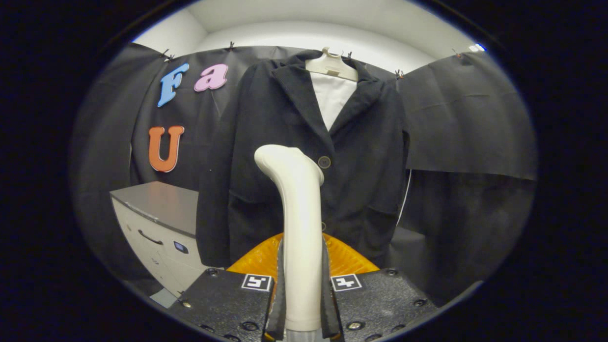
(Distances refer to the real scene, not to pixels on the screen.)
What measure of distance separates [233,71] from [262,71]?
23.27 inches

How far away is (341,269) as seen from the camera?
76 mm

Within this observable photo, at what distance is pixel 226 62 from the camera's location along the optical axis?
1.988 ft

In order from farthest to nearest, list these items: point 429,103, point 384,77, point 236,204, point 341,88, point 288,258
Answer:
point 384,77 > point 429,103 > point 341,88 > point 236,204 > point 288,258

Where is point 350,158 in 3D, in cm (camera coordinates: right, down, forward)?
(8.5, -2.5, 27.8)

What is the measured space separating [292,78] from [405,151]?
319mm

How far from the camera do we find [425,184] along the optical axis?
0.672 m

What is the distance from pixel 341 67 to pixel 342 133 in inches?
9.03

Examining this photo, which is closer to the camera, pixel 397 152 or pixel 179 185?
pixel 397 152

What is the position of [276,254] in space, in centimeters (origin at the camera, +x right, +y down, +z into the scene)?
(-1.9, 6.8, 9.6)

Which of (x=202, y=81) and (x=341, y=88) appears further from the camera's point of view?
(x=202, y=81)

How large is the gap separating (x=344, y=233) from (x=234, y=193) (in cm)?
20.8

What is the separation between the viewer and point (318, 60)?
0.304 m

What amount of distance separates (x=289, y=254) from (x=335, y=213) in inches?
7.25

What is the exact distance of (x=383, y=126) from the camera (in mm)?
292

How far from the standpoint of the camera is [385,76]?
0.761 metres

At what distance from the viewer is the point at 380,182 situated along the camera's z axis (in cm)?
29.1

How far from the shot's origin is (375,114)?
0.952 feet

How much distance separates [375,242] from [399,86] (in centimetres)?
106.5

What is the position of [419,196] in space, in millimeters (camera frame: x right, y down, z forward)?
(655, 167, 714)

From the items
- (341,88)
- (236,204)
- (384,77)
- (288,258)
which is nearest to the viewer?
(288,258)

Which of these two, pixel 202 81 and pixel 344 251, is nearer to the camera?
pixel 344 251

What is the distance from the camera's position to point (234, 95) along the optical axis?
0.873 ft
